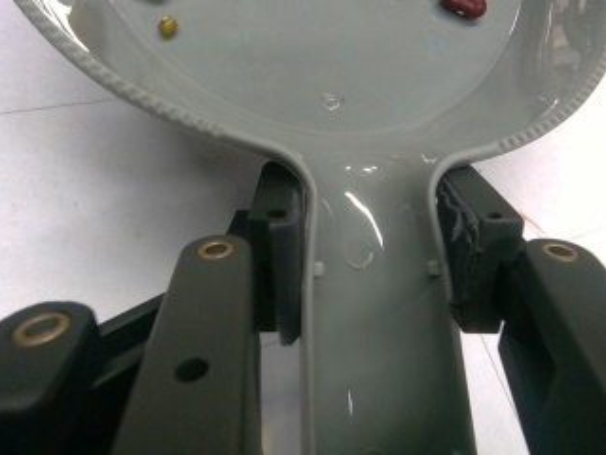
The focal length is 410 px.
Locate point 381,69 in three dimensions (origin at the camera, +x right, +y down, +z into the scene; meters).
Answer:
(0.022, -0.044, 0.113)

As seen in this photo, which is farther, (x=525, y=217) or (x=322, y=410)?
(x=525, y=217)

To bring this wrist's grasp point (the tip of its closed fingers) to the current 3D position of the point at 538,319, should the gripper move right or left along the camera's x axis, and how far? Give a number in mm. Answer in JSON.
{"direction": "right", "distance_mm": 23}

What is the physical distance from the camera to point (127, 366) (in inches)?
2.48

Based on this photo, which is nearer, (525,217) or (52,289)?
(52,289)

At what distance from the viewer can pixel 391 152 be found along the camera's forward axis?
3.85 inches

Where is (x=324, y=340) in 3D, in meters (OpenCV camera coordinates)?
(0.004, 0.021, 0.077)

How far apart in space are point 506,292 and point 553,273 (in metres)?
0.012

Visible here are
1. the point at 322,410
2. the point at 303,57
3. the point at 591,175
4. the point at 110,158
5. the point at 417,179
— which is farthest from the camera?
the point at 591,175

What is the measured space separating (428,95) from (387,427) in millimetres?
85

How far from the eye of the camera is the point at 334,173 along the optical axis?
0.093 meters

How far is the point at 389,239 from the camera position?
0.282 ft

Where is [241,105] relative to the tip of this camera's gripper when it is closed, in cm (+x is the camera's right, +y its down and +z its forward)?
(-3.0, -2.7, 0.2)

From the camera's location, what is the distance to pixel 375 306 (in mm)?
80

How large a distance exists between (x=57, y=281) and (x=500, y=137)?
0.395 feet

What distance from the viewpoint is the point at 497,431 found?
11.7 centimetres

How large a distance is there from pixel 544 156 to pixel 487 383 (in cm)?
9.5

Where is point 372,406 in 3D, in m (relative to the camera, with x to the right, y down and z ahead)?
(0.012, 0.032, 0.071)

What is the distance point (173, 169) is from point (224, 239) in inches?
2.70

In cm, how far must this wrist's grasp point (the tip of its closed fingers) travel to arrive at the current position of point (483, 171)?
7.3

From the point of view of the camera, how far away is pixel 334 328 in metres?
0.078

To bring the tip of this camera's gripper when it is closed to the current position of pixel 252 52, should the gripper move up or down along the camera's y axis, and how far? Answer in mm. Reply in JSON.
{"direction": "up", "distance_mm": 42}

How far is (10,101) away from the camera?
134mm

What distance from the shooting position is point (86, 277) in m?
0.117

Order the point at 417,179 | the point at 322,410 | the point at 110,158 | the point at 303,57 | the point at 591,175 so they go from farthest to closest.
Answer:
the point at 591,175
the point at 110,158
the point at 303,57
the point at 417,179
the point at 322,410

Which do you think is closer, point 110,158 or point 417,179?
point 417,179
